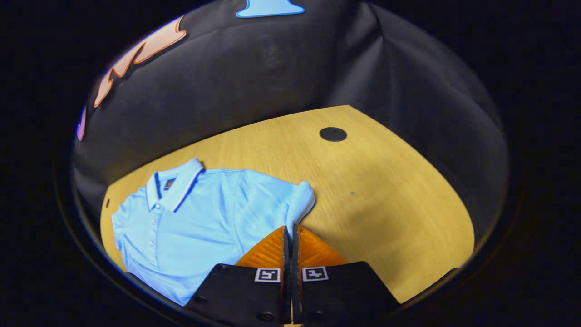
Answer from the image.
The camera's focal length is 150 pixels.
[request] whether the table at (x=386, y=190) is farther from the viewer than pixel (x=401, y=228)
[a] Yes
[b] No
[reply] a
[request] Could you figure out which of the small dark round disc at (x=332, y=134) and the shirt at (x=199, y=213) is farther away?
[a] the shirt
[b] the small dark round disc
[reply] b
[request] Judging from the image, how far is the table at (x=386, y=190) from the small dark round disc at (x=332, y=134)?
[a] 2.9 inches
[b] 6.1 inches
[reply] b
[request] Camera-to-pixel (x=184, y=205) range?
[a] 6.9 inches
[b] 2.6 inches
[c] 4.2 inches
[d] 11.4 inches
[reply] a
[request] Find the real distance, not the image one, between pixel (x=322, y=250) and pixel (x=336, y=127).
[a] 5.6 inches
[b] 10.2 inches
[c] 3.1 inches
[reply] b
